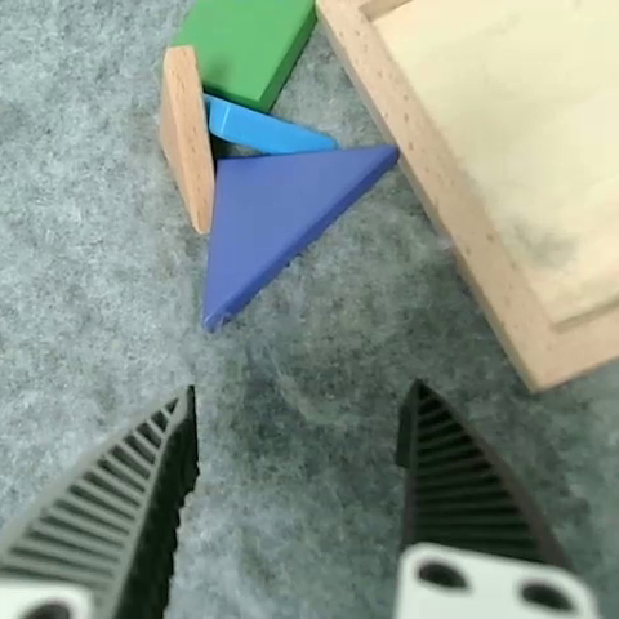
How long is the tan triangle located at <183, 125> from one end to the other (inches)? 1.7 in.
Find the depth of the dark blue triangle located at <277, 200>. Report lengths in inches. 5.5 in.
